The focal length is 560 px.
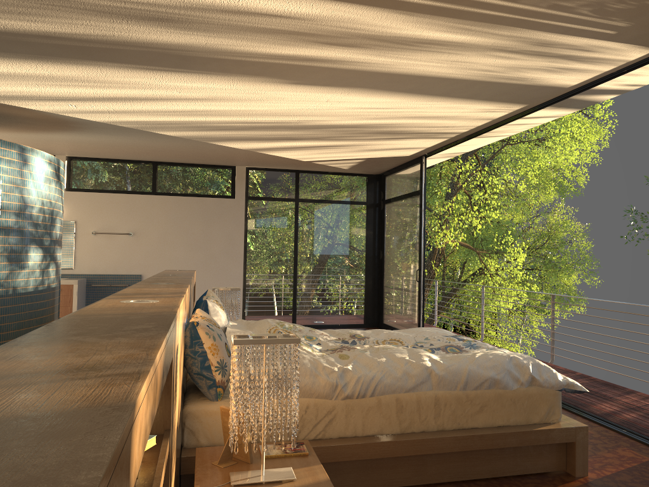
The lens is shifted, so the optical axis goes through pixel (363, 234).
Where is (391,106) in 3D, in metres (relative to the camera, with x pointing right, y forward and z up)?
(0.21, 4.08, 0.94)

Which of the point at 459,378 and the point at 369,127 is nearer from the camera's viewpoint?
the point at 459,378

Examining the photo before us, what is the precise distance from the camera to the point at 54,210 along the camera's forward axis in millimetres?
3400

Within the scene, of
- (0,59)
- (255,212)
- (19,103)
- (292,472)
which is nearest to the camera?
(292,472)

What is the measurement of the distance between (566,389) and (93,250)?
6.88 meters

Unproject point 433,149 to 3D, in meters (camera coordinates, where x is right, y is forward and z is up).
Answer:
(0.87, 6.95, 1.06)

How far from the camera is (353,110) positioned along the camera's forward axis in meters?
4.04

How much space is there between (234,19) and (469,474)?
2447 mm

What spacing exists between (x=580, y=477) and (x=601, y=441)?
71 centimetres

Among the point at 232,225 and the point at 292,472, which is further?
the point at 232,225

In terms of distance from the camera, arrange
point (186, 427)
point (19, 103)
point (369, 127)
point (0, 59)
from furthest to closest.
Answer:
point (369, 127) > point (19, 103) > point (186, 427) > point (0, 59)

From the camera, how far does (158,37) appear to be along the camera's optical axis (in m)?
2.23

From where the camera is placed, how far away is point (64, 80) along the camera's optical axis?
102 inches

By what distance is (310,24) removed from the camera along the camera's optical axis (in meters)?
2.30

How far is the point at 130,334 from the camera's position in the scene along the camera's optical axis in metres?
1.30

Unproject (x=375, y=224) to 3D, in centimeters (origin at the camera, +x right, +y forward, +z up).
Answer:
(19, 912, 17)

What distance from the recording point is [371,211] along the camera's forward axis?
9.12 meters

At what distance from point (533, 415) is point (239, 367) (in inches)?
70.3

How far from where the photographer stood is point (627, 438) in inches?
145

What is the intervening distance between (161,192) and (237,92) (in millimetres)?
5509

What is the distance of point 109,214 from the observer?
794 centimetres

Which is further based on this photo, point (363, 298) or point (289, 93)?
point (363, 298)

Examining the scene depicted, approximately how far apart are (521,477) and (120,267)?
21.7 ft
